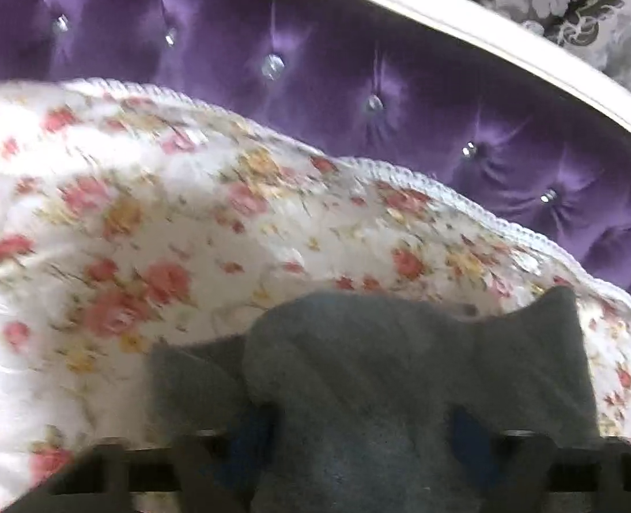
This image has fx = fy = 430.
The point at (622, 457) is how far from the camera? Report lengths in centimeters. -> 6.8 centimeters
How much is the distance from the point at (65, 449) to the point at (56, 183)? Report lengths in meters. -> 0.146 meters
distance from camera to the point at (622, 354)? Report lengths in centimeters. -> 31.2 centimeters
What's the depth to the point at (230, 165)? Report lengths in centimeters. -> 25.7 centimeters
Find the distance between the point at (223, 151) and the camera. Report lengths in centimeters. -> 26.2 centimeters
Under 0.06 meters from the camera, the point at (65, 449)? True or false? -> false
